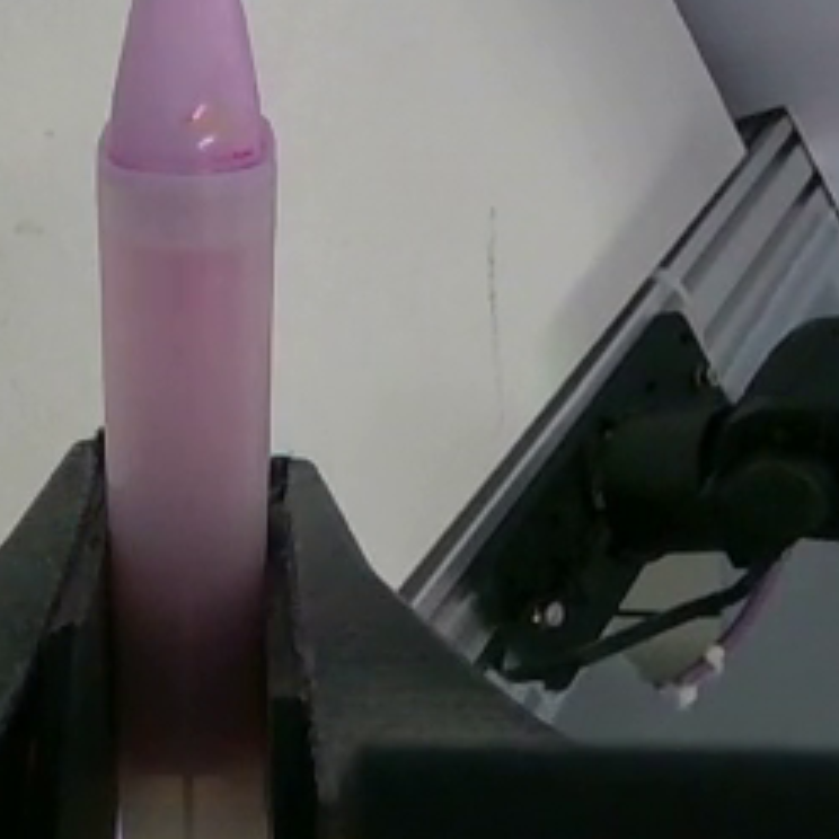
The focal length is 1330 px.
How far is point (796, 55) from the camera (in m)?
0.742
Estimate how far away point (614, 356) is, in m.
0.619
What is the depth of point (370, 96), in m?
0.551
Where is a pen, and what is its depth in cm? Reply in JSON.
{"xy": [187, 143], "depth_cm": 10.1}
